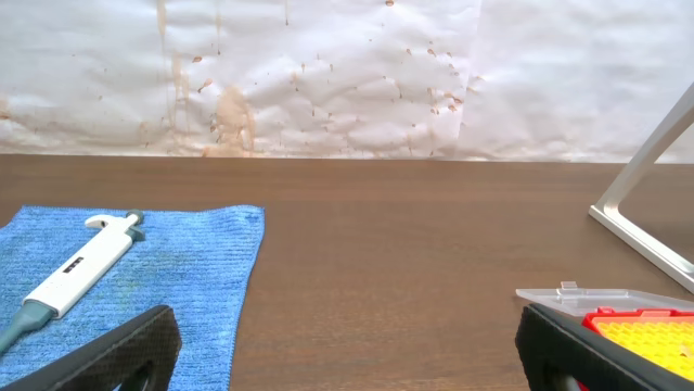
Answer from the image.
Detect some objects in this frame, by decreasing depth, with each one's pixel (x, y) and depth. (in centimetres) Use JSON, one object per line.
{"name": "white metal stand", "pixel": [668, 255], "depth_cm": 39.9}
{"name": "blue towel", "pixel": [198, 265], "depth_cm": 36.3}
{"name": "white pipette", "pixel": [65, 287], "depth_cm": 30.3}
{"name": "yellow pipette tip box", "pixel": [665, 338], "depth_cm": 24.4}

